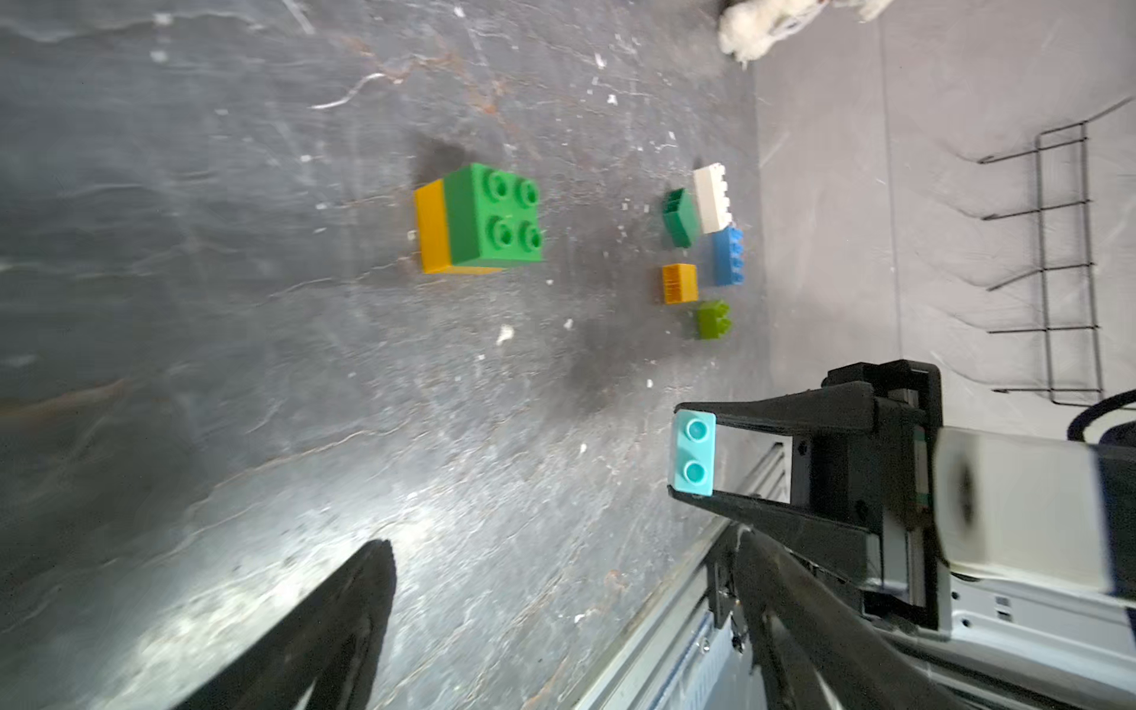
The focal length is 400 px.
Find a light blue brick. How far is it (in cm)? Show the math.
Pixel: (693, 453)
Edge pixels: (690, 493), (696, 411)
Size in the image = √((696 − 690)² + (493 − 411)²) = 82 px
Actual size ≈ 3.3 cm
Distance = focal length × actual size / size in the image = 400 × 3.3 / 82 = 16.1 cm
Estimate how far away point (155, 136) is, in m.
0.103
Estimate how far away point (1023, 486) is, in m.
0.102
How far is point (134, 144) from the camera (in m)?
0.100
